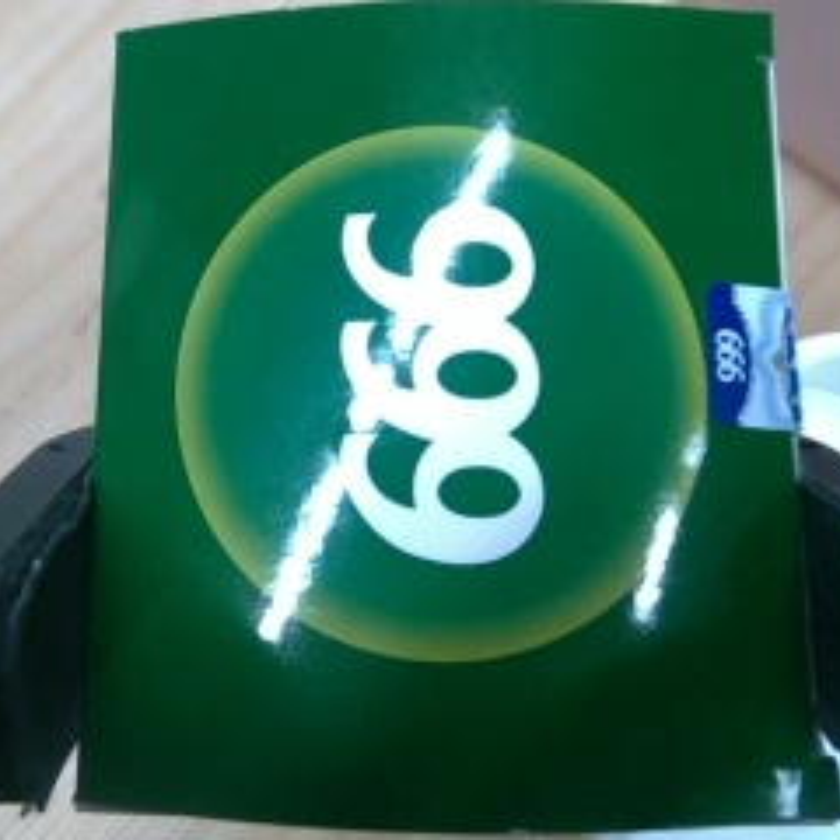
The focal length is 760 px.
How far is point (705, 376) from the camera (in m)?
0.078
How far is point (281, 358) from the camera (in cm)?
8.1
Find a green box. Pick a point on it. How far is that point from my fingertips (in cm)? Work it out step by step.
Where the fingertips would meet: at (408, 470), depth ≈ 11.4 cm
Green box: at (449, 610), depth ≈ 7.7 cm
Ahead = object depth - fingertip depth = 7.7 - 11.4 = -3.7 cm
Right of the fingertips ≈ 0.1 cm
Down from the fingertips ≈ 1.2 cm
Straight-line distance = sqrt(ahead^2 + right^2 + down^2) = sqrt((-3.7)^2 + 0.1^2 + 1.2^2) = 3.9 cm
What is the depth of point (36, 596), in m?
0.070
